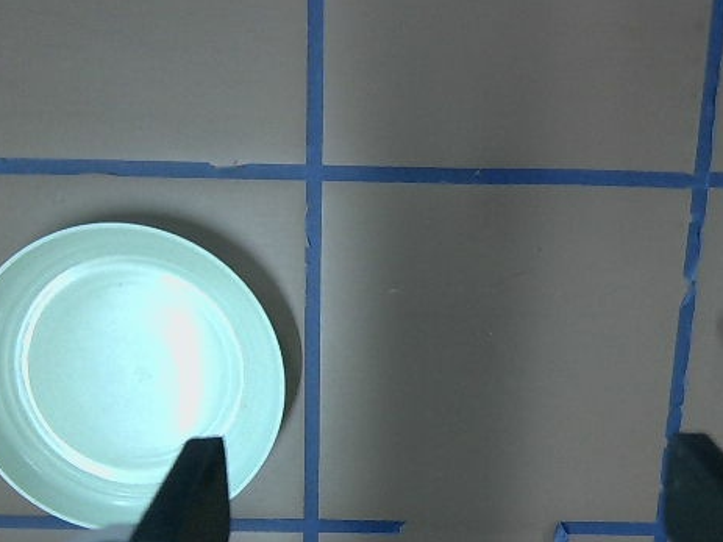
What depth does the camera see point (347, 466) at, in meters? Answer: 0.481 meters
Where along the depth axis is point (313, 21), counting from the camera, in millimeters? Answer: 429 millimeters
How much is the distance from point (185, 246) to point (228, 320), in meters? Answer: 0.054 meters
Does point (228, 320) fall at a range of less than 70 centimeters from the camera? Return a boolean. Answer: true
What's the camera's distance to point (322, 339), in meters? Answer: 0.465 meters
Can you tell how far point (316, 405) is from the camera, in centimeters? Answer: 47.4 centimeters
